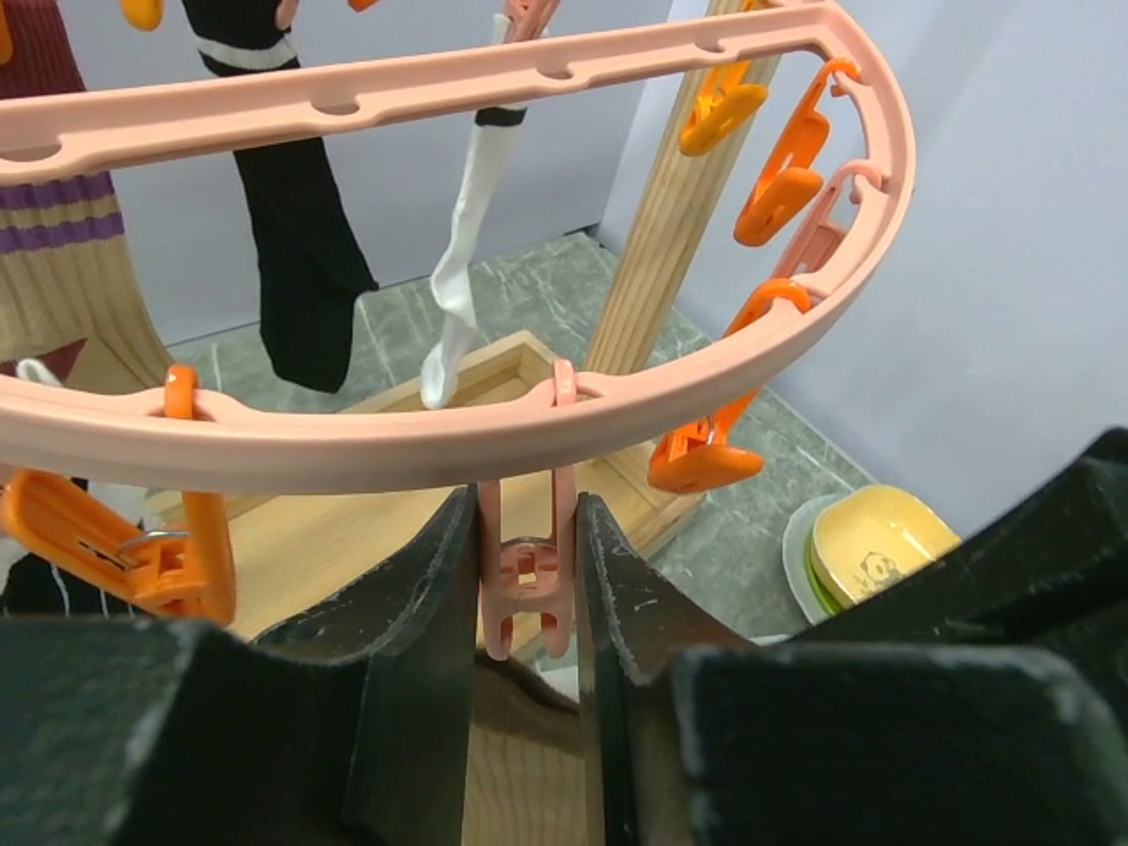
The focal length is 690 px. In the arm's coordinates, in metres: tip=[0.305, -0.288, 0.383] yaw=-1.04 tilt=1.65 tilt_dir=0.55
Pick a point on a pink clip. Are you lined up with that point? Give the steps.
Pink clip: pixel (541, 559)
Where the gripper would land, going straight down: (534, 509)
Gap right in the picture ~ 0.002 m
Gap up in the picture ~ -0.010 m
Picture right, in the arm's axes = (cos(yaw), sin(yaw)) = (cos(-1.04), sin(-1.04)) = (0.506, -0.862)
Picture up, in the arm's axes = (-sin(yaw), cos(yaw)) = (0.862, 0.506)
Move = gap right * picture right + gap up * picture up = 0.002 * (0.506, -0.862) + (-0.010) * (0.862, 0.506) = (-0.008, -0.007) m
Target = tip + move = (0.305, -0.288) + (-0.008, -0.007) = (0.297, -0.295) m
Length of the move = sqrt((-0.008)**2 + (-0.007)**2) = 0.011 m
Lined up (within 0.02 m)? 0.011 < 0.02, so yes
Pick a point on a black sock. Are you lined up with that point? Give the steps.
Black sock: pixel (314, 274)
Where the gripper would land, going straight down: (534, 509)
Gap right in the picture ~ -0.119 m
Gap up in the picture ~ 0.287 m
Picture right, in the arm's axes = (cos(yaw), sin(yaw)) = (cos(-1.04), sin(-1.04)) = (0.506, -0.862)
Picture up, in the arm's axes = (-sin(yaw), cos(yaw)) = (0.862, 0.506)
Move = gap right * picture right + gap up * picture up = -0.119 * (0.506, -0.862) + 0.287 * (0.862, 0.506) = (0.187, 0.248) m
Target = tip + move = (0.305, -0.288) + (0.187, 0.248) = (0.492, -0.040) m
Length of the move = sqrt(0.187**2 + 0.248**2) = 0.311 m
Lined up (within 0.02 m)? 0.311 >= 0.02, so no
